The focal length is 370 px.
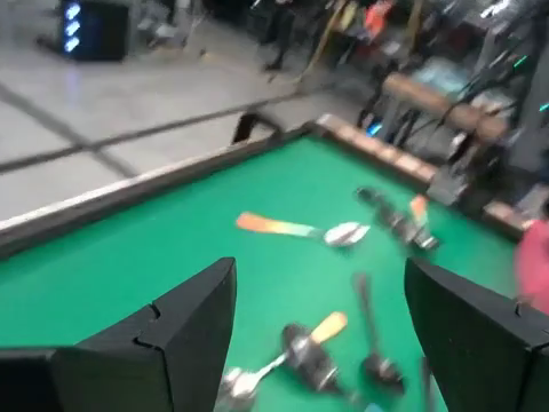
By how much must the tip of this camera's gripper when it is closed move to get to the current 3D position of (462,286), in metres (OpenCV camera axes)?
(0.028, -0.002, -0.027)

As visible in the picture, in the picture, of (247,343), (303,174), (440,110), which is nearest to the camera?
(247,343)

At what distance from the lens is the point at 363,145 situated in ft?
2.634

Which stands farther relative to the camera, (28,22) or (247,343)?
(28,22)

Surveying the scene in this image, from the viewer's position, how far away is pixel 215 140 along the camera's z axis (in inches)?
99.38

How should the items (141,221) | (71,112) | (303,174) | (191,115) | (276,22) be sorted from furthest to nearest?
(276,22), (191,115), (71,112), (303,174), (141,221)

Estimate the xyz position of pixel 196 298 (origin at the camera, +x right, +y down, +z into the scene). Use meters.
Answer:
(-0.016, 0.019, 0.078)

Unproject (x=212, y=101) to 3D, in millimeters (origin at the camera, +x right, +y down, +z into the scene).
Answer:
(-515, -868, 3097)

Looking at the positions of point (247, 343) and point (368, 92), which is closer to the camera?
point (247, 343)

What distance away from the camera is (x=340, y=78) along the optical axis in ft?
14.666

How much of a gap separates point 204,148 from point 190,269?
6.851 feet

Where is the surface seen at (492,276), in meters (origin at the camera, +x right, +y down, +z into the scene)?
(0.325, 0.105, 0.537)

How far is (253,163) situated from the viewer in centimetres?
60.5

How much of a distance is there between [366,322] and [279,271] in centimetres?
10.6

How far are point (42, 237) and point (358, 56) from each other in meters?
4.472

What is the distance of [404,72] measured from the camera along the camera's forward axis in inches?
81.24

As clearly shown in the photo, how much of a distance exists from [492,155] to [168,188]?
0.545 meters

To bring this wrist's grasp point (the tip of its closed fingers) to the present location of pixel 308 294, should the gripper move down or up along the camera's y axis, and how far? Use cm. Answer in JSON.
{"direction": "down", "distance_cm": 7.4}

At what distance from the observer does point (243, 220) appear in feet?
1.530

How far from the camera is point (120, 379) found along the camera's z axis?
1.85 inches

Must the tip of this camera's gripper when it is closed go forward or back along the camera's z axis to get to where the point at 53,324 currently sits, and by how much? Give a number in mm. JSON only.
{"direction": "forward", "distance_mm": 175}

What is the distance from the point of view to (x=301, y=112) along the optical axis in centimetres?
352.3

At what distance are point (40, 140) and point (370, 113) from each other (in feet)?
6.840

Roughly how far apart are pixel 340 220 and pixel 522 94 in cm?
39.2

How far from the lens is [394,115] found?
2.026 metres

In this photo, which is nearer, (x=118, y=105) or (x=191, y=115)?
(x=118, y=105)

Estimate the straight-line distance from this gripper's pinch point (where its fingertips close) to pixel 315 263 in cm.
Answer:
33.6
